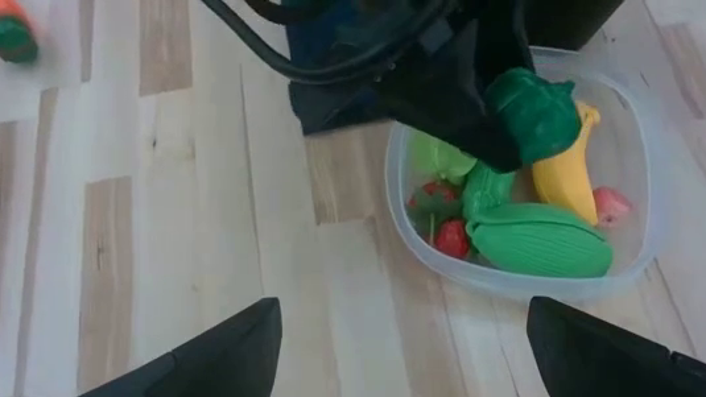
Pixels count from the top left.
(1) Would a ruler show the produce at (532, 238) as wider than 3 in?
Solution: No
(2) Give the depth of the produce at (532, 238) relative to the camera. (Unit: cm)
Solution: 24.8 cm
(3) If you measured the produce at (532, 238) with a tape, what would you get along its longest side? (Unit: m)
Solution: 0.087 m
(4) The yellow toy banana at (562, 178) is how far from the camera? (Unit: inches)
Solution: 11.1 in
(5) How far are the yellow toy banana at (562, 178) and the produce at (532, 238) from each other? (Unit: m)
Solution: 0.062 m
